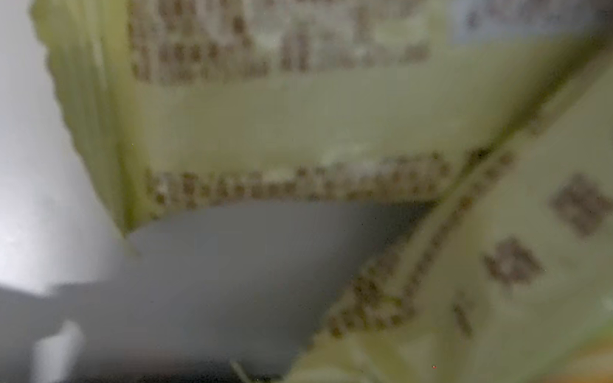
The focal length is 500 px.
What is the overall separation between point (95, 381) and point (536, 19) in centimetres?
8.2

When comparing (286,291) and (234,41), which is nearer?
(234,41)

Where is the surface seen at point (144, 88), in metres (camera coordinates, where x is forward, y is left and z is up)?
(0.050, 0.017, 0.010)

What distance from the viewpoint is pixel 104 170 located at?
0.054 meters

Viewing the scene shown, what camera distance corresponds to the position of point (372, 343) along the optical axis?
0.218 feet

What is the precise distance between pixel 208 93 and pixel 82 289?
0.045 metres

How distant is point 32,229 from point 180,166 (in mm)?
34

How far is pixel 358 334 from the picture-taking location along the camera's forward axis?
0.223 feet

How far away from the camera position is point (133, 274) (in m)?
0.078

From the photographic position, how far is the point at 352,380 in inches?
2.60

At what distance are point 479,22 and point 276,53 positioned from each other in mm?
20

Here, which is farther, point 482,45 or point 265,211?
point 265,211

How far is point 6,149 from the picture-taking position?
0.214 ft

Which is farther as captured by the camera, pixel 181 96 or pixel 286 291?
pixel 286 291

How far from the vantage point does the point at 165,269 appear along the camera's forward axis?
7.9 centimetres

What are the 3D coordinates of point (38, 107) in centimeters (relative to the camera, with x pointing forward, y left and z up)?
(6.4, 3.9, 1.1)

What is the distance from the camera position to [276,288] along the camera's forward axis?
0.084 m

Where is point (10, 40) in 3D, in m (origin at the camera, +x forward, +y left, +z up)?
(0.060, 0.040, 0.020)

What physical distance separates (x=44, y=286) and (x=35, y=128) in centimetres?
2.6

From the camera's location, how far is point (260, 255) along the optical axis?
8.1 centimetres

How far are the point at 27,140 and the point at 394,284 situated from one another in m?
0.054
